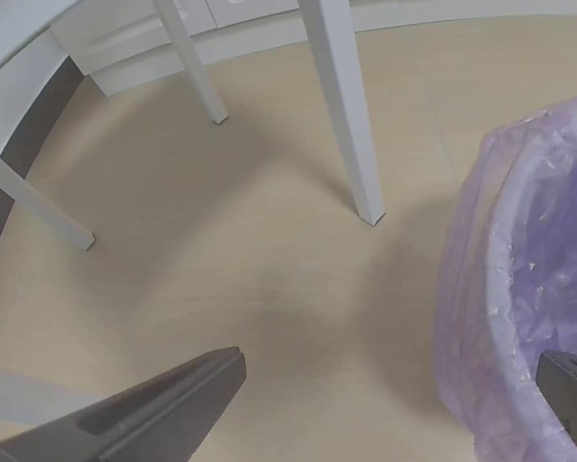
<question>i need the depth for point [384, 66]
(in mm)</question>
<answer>Estimated at 563 millimetres.</answer>
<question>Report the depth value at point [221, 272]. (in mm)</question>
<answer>453 millimetres from the camera.</answer>
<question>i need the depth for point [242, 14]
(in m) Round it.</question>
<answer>Estimated at 0.62 metres.</answer>
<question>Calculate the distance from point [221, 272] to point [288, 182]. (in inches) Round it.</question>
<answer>Looks like 6 inches.</answer>
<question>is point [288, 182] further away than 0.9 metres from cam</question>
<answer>no</answer>
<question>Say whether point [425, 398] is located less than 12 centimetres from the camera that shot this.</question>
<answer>no</answer>
